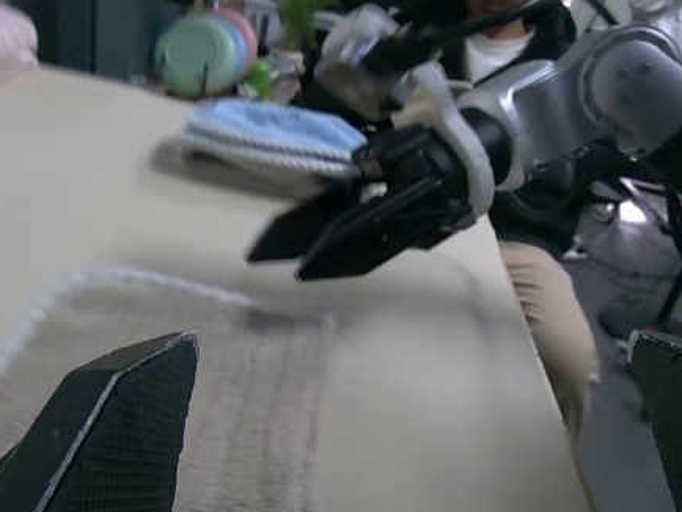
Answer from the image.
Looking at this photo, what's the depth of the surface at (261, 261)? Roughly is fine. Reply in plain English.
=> The surface at (261, 261) sits 14 inches from the camera.
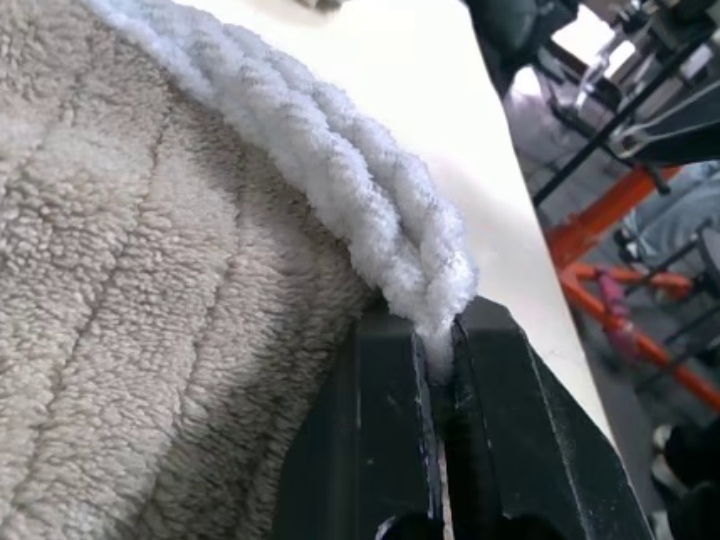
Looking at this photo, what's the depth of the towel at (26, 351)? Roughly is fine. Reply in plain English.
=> The towel at (26, 351) sits 3 inches from the camera.
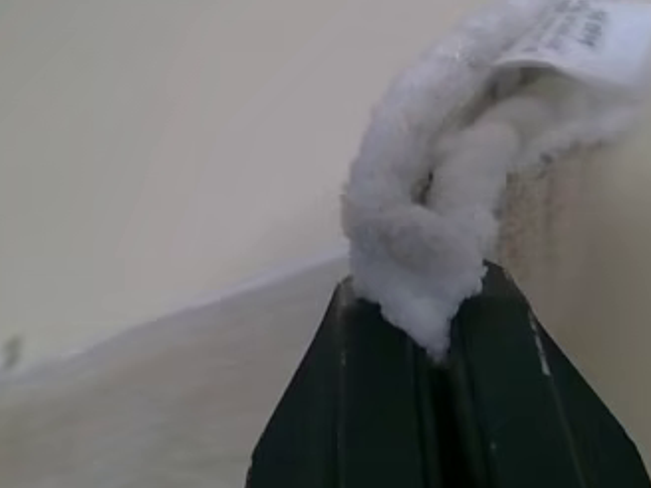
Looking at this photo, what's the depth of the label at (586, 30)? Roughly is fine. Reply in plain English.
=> The label at (586, 30) sits 4 inches from the camera.
